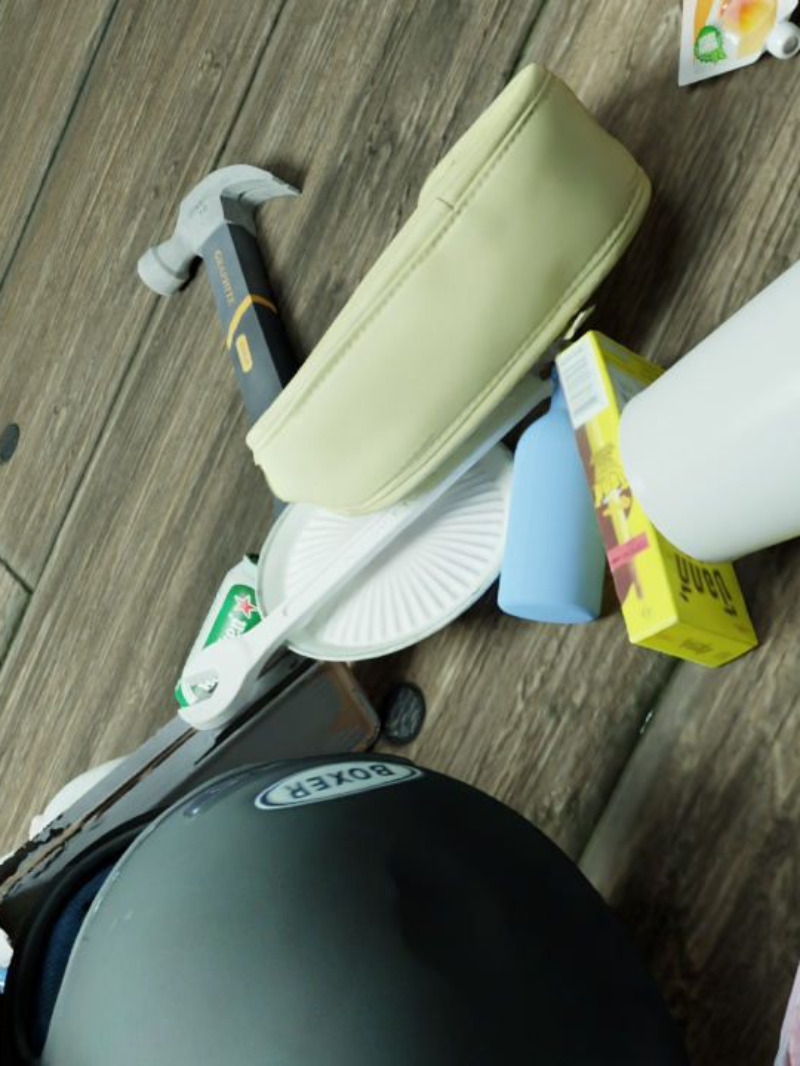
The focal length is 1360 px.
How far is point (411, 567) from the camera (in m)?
0.703
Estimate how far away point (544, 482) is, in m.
0.624
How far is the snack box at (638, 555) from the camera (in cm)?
59.8
